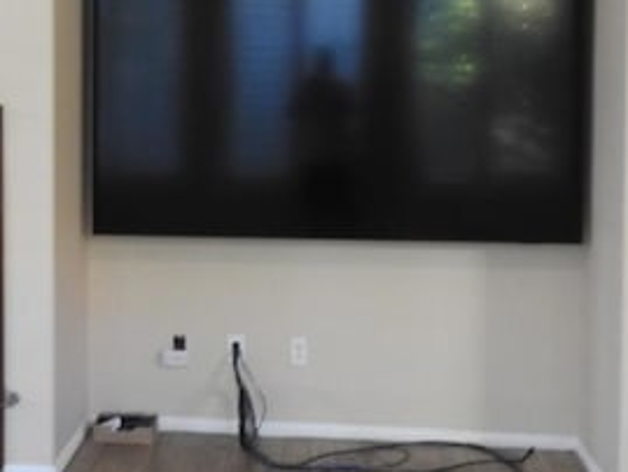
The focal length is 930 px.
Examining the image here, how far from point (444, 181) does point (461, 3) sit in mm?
667

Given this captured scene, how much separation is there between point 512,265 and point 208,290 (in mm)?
1215

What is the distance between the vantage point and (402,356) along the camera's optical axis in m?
3.94

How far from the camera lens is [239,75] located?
3.52 m

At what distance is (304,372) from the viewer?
156 inches

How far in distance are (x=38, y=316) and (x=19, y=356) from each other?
0.16 m

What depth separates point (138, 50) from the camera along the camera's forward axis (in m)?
3.49

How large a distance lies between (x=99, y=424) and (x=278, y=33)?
5.71 feet

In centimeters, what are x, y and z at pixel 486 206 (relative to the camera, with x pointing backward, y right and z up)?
(-362, 64, 12)

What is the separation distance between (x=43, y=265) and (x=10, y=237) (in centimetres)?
16

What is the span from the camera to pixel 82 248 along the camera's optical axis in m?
3.77

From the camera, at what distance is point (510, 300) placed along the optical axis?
3901 millimetres

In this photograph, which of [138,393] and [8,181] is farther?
[138,393]

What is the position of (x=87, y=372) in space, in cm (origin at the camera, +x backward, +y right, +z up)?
(-391, -95, -57)

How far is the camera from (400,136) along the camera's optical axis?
3.57 m

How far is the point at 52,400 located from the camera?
3425 millimetres

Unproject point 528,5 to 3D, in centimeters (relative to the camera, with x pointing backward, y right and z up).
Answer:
(-349, 79, 85)

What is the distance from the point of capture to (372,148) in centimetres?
358

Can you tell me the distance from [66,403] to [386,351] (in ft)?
4.24
